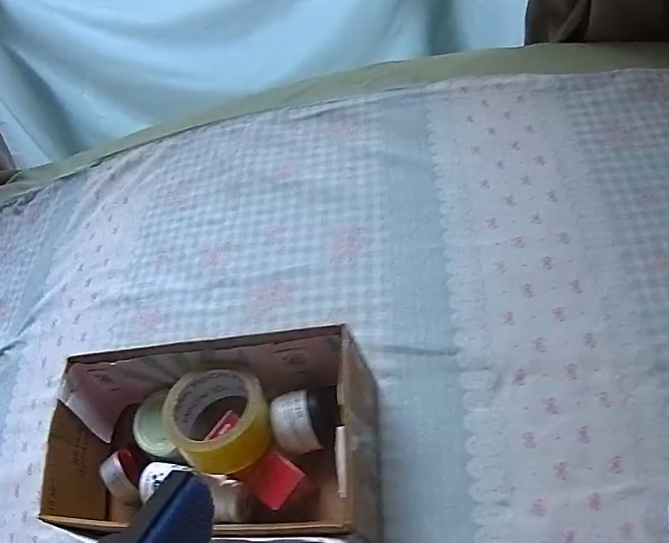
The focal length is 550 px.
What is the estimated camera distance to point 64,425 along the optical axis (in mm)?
481

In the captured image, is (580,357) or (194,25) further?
(194,25)

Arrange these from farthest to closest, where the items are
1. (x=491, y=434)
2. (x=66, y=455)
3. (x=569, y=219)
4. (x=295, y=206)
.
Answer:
(x=295, y=206) > (x=569, y=219) > (x=66, y=455) > (x=491, y=434)

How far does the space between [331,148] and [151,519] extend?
2.129 feet

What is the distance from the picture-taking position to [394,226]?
59.7 cm

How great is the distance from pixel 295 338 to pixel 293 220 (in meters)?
0.237

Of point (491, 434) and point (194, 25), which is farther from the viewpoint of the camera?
point (194, 25)

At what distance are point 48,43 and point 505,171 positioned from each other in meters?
0.994

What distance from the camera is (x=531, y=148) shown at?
1.987ft

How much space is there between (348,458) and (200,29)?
2.976 ft

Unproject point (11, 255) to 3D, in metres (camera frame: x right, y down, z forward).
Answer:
(-0.575, -0.043, 0.839)

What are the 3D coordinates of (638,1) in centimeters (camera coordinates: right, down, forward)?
(42.8, -42.3, 65.2)

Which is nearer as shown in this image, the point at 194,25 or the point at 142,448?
the point at 142,448

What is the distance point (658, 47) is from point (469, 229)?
46.4cm

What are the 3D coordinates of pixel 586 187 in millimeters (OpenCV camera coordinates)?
(271, -97, 549)

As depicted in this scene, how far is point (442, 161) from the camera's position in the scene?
63.3 centimetres

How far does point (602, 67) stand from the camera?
0.657 m

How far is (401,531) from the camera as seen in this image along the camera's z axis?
40.9 cm

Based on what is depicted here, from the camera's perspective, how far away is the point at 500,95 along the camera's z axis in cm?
67.2

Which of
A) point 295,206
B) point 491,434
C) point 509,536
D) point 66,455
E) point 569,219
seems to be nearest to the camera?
point 509,536

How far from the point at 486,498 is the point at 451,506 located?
0.099 ft

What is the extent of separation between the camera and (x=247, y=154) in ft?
2.466

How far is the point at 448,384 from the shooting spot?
47.3 cm
